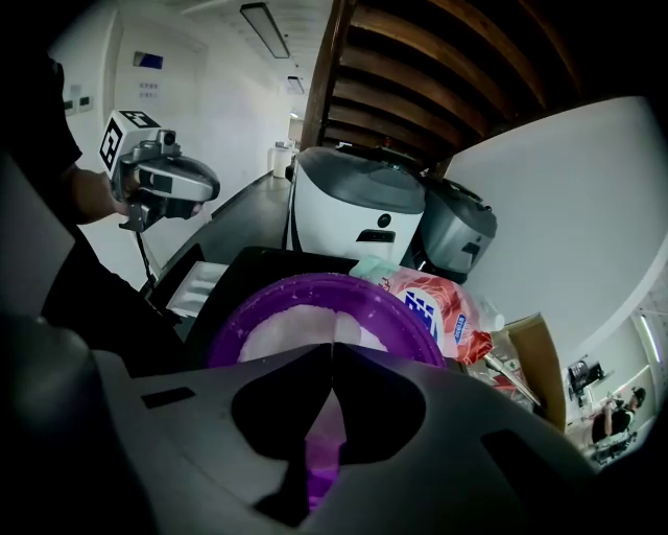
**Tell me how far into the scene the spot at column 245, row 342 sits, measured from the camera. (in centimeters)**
~11.9 cm

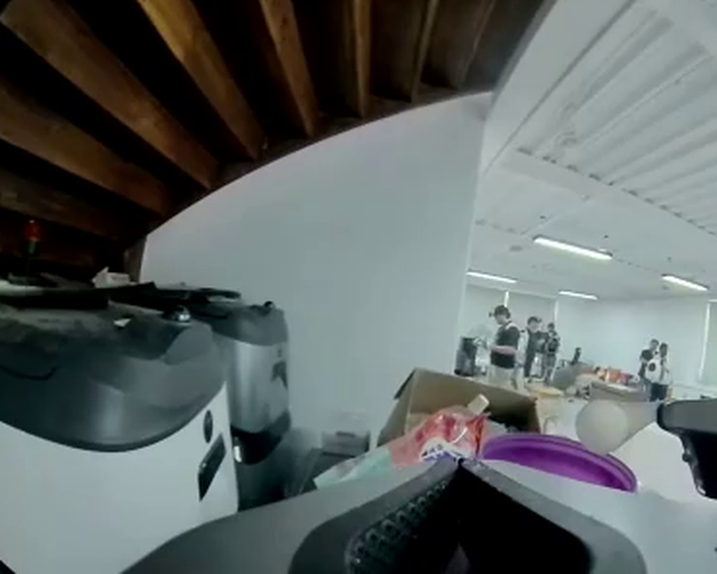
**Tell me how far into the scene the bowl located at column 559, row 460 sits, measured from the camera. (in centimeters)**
~26.0 cm

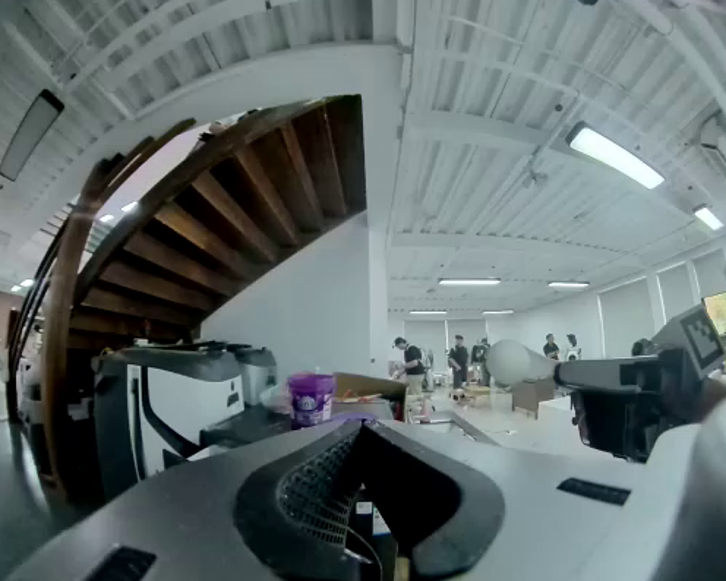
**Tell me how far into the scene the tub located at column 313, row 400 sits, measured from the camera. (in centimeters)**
~63.0 cm

